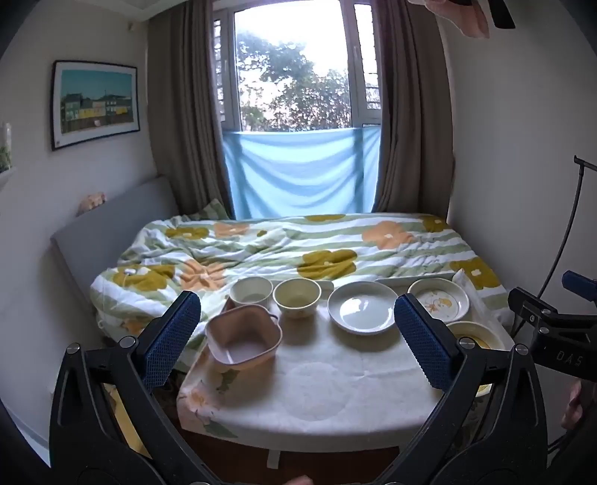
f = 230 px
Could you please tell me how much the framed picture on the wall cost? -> I can't tell the price of the framed picture from this photo.
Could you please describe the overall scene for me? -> This is a bedroom with a bed covered in floral, striped bedding beneath a window with dark curtains. In front of the bed is a table with a light cloth, holding several bowls and plates. Two black gripper arms with blue pads reach in from the bottom of the view.
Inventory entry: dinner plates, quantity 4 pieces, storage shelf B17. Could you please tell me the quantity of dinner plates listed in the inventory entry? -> 4 pieces
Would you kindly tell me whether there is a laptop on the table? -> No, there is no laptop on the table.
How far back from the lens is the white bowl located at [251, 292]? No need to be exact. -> 24in
